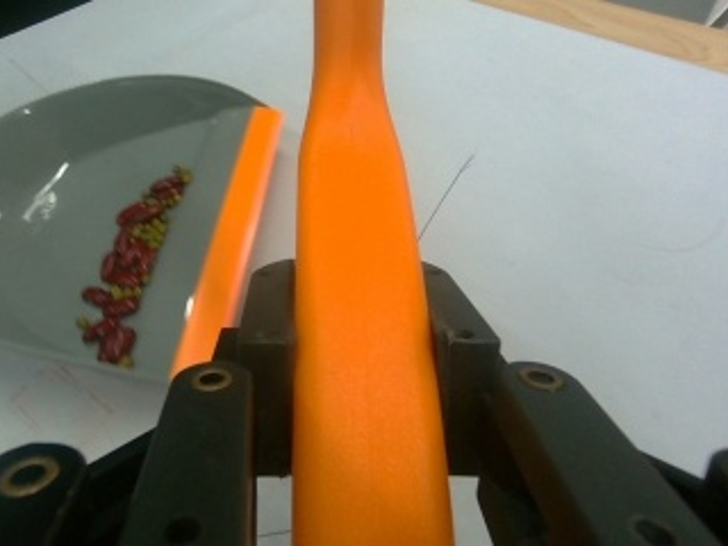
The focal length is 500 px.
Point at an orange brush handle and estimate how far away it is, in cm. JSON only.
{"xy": [371, 494], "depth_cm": 6.9}
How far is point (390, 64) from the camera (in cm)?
34.3
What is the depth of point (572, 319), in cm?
20.7
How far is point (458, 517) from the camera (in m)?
0.166
